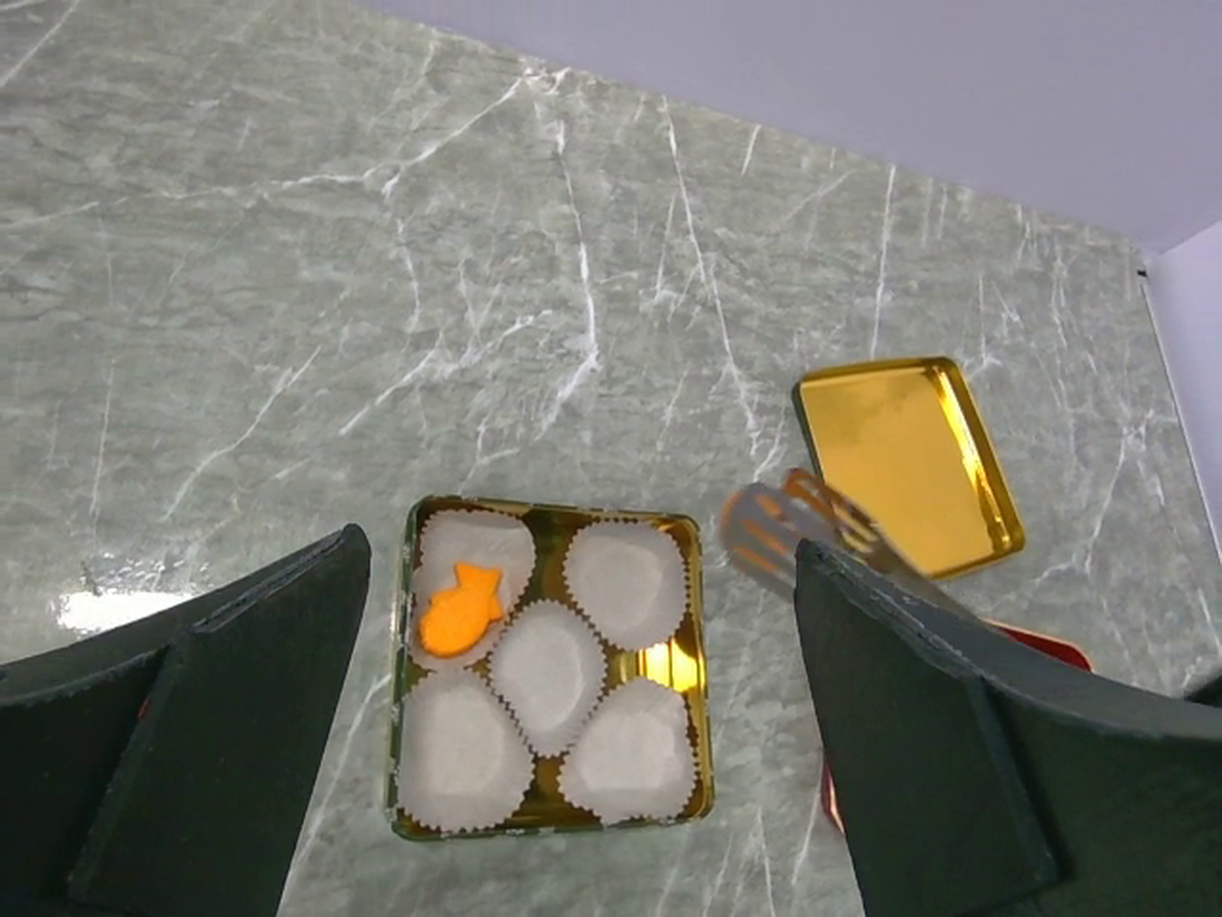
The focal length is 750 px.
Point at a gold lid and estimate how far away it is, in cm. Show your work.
Location: (907, 465)
Edge pixels: (866, 364), (951, 575)
Span in the image = √((951 − 866)² + (575 − 364)²) = 227 px
True span ≈ 17.9 cm
Depth = focal length × true span / span in the image = 750 × 17.9 / 227 = 59.1 cm
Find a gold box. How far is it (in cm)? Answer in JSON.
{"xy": [669, 669], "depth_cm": 44.4}
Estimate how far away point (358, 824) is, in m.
0.39
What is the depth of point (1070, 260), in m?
0.77
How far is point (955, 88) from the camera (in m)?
0.64
